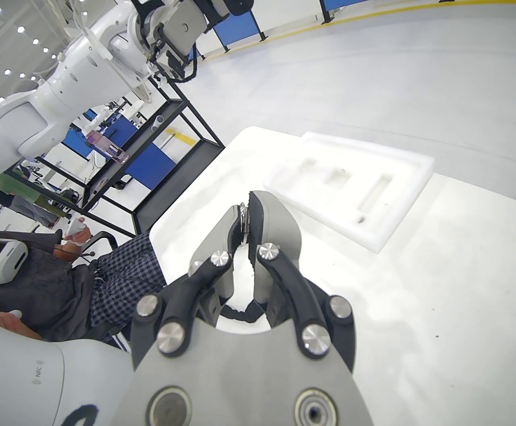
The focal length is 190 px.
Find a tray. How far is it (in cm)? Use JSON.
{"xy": [396, 189], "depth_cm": 34.5}
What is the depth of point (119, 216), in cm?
241.3
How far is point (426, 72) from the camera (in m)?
1.196
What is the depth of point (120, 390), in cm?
33.0
